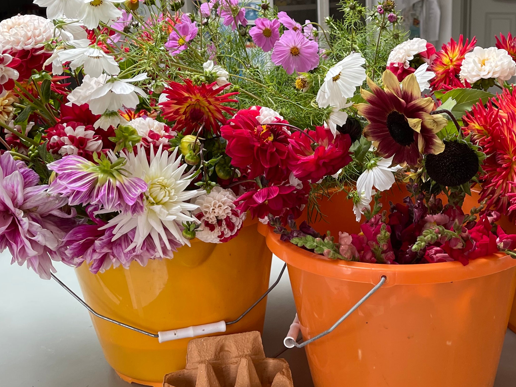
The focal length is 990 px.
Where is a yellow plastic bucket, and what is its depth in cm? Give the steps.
Location: (176, 301)
Opposite edges: (99, 338), (270, 257)
Size in pixels = √((270 - 99)² + (338 - 257)²) = 189 px
True size ≈ 23.0 cm
Depth = focal length × true size / size in pixels = 990 × 23.0 / 189 = 120.5 cm
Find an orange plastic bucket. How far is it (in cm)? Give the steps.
Location: (403, 340)
Opposite edges: (299, 324), (499, 353)
Size in pixels = √((499 - 299)² + (353 - 324)²) = 202 px
True size ≈ 21.8 cm
Depth = focal length × true size / size in pixels = 990 × 21.8 / 202 = 106.8 cm
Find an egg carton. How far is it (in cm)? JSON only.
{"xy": [217, 385], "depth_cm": 115.8}
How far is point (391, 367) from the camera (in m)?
1.065
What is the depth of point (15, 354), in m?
1.353
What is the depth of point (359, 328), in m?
1.058
